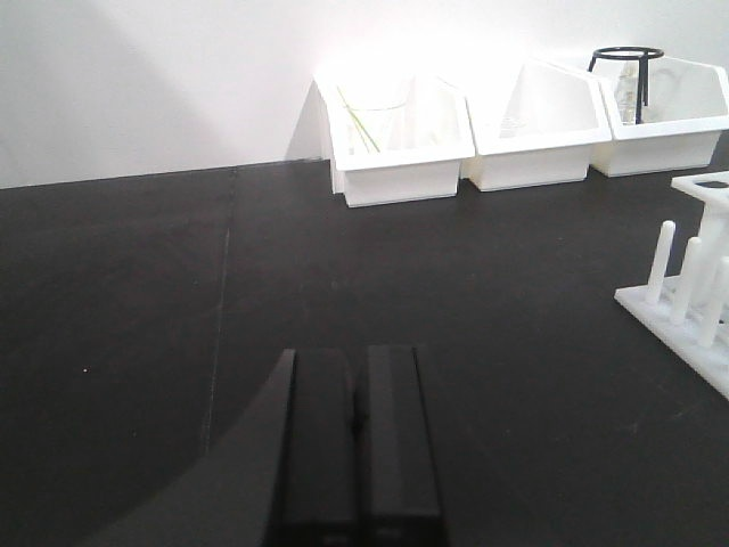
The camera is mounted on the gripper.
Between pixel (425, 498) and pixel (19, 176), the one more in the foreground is pixel (425, 498).
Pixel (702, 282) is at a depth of 0.40 m.
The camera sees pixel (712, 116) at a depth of 0.69 m.
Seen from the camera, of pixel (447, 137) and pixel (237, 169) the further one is pixel (237, 169).
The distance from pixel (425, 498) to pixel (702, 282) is 0.40 m.
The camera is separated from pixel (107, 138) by 0.79 m.
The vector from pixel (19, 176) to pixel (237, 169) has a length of 0.30 m.
